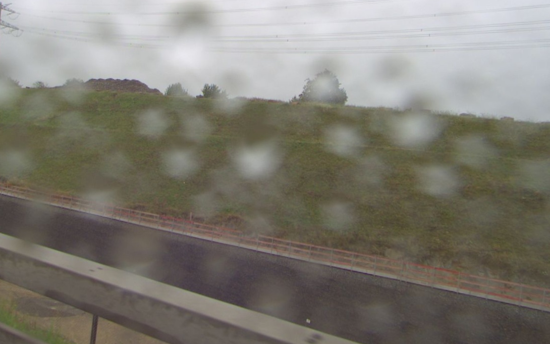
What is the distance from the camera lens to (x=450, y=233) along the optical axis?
4396cm

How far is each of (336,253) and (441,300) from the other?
9512mm

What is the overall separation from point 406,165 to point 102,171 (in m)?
38.8

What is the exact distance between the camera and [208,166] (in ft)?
200

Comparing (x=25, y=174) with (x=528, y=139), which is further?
(x=25, y=174)

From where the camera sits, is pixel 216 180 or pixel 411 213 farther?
pixel 216 180

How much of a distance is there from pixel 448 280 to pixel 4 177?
62885mm

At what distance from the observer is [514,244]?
41.9m

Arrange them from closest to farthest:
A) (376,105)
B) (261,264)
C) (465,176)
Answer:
(261,264) < (465,176) < (376,105)

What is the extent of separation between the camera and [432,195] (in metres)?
48.6

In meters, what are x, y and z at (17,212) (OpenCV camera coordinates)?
(-34.04, 5.17, 61.97)

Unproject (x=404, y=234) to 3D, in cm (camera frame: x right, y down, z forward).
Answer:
(1085, 513, 4476)

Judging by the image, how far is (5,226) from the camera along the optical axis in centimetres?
6262

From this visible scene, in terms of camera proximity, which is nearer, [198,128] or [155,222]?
[155,222]

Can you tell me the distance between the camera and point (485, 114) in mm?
62581

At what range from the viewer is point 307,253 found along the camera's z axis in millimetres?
45779

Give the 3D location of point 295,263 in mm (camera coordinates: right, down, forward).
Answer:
(1621, 7492, 43086)

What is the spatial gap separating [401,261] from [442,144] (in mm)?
23401

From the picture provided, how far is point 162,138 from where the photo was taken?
2778 inches

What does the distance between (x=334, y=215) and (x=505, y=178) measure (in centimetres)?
1566

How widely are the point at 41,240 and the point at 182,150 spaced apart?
21.2 meters

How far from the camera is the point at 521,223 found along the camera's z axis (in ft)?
144

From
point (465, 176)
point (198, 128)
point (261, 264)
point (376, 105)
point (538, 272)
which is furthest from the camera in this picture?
point (198, 128)
